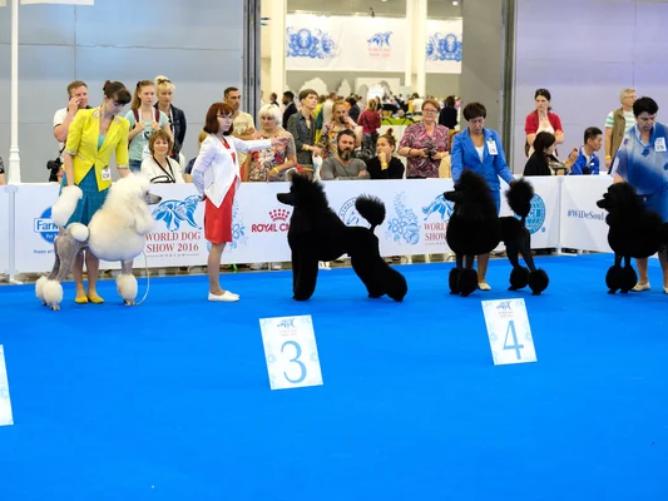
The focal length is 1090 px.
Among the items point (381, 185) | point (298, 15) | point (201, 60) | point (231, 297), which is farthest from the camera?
point (298, 15)

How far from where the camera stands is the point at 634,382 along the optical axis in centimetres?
537

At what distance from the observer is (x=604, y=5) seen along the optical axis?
50.4 feet

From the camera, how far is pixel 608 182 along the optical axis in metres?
10.4

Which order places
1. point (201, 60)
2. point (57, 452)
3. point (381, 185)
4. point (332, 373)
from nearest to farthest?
point (57, 452) → point (332, 373) → point (381, 185) → point (201, 60)

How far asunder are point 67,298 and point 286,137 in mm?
2168

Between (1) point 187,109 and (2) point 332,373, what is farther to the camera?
(1) point 187,109

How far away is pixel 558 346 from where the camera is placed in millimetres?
6337

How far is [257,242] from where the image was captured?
9.49 metres

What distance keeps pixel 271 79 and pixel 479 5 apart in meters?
11.4

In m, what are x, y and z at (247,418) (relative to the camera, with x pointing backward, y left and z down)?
(-4.57, 0.36, 0.71)

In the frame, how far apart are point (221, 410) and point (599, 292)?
15.4 ft

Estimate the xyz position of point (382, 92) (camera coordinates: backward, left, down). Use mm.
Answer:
(-25583, -1148, -3723)

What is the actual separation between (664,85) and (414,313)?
394 inches

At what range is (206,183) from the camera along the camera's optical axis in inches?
307

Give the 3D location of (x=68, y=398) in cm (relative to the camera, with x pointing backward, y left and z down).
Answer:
(-490, 120, 67)

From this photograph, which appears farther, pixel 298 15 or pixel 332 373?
pixel 298 15

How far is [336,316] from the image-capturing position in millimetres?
7367

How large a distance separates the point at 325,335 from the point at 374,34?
21.2 meters

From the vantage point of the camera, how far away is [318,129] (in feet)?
40.7

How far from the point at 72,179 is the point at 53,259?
62.7 inches

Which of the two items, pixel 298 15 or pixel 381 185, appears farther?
pixel 298 15

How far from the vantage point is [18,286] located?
8.61 m
